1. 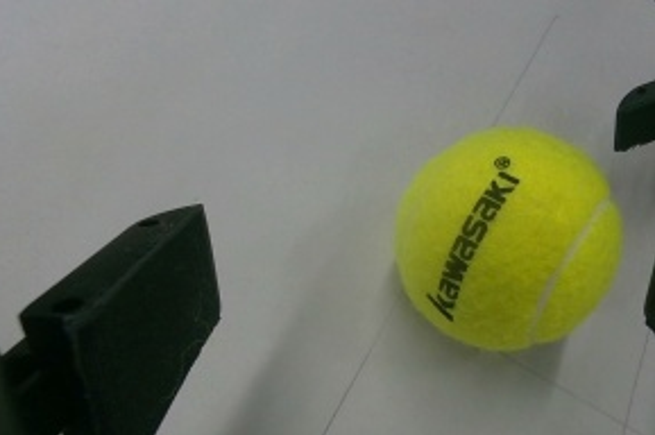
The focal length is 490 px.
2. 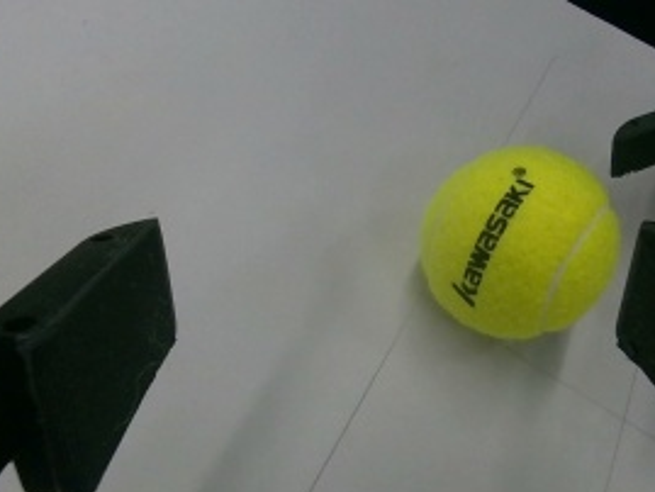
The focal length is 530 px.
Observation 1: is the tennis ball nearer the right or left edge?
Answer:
Right.
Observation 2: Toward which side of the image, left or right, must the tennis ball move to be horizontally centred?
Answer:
Left.
